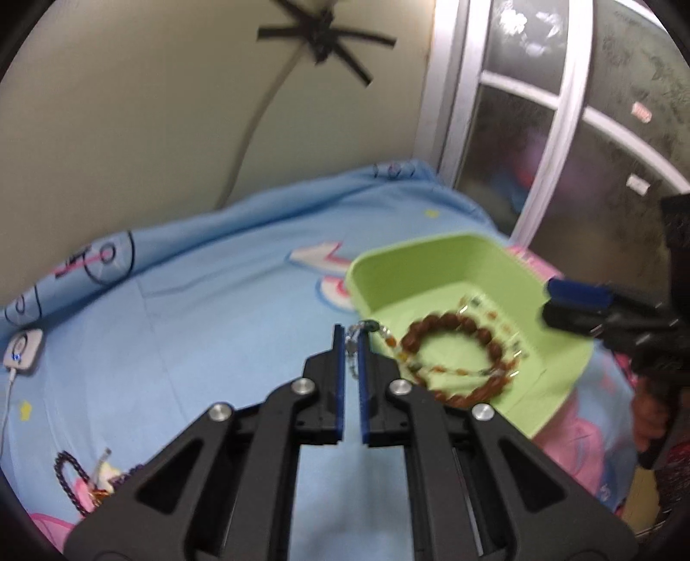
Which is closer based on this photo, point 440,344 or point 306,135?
point 440,344

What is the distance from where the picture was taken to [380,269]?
215mm

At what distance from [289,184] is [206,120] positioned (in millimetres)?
153

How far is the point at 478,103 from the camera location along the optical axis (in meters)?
0.395

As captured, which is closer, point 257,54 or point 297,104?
point 257,54

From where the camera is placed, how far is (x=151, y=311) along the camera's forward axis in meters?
0.202

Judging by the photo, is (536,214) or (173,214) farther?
(536,214)

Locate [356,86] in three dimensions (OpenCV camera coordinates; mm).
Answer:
(13, -278, 326)

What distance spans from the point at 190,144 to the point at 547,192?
20.26 inches

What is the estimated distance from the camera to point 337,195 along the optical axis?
358 millimetres

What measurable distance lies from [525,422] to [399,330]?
0.127 meters

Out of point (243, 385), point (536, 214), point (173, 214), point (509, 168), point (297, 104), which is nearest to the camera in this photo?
point (243, 385)

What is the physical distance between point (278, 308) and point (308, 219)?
139 mm

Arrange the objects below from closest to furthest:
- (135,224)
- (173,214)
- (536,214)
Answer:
(135,224) < (173,214) < (536,214)

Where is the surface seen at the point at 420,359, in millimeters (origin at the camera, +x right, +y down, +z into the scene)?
(55, 65, 191)

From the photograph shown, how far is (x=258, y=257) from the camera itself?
0.874 feet

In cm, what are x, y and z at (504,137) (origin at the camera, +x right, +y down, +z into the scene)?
(29.6, -26.0, 39.3)

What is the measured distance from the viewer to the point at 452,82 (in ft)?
1.268

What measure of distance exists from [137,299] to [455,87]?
1.993 ft

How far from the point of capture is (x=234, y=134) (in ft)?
0.855

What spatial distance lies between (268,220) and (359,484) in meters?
0.279

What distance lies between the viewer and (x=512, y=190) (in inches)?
17.08

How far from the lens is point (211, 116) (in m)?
0.227
